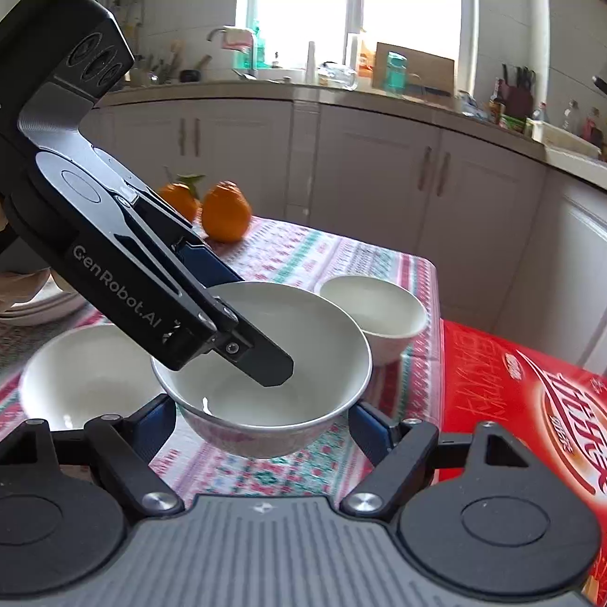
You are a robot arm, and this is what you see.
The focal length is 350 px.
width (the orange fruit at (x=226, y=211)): 3 in
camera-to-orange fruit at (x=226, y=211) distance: 20 in
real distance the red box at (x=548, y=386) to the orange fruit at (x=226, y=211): 20 in
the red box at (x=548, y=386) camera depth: 12 in
